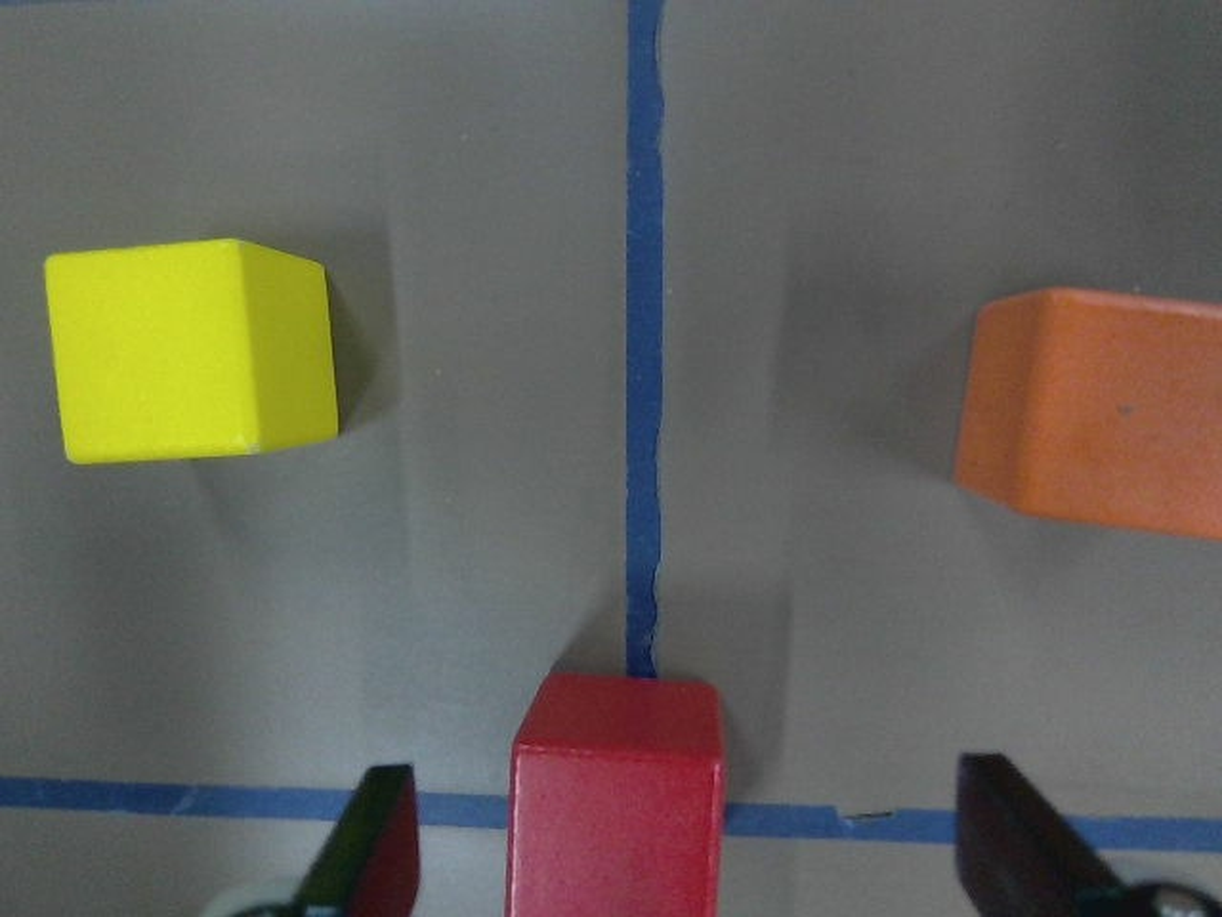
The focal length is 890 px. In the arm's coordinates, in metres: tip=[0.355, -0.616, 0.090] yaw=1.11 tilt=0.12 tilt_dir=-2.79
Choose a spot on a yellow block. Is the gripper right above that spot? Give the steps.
Yellow block: pixel (193, 344)
Spot straight below the gripper: (688, 658)
Gap right in the picture: about -0.108 m
Gap up in the picture: about 0.086 m
Picture right, in the arm's axes = (cos(yaw), sin(yaw)) = (cos(1.11), sin(1.11)) = (0.445, 0.896)
Picture up, in the arm's axes = (-sin(yaw), cos(yaw)) = (-0.896, 0.445)
Move = gap right * picture right + gap up * picture up = -0.108 * (0.445, 0.896) + 0.086 * (-0.896, 0.445) = (-0.125, -0.058) m
Target = tip + move = (0.355, -0.616) + (-0.125, -0.058) = (0.230, -0.674) m
Distance to move = sqrt((-0.125)^2 + (-0.058)^2) = 0.138 m
Lined up (within 0.02 m)? 0.138 >= 0.02, so no
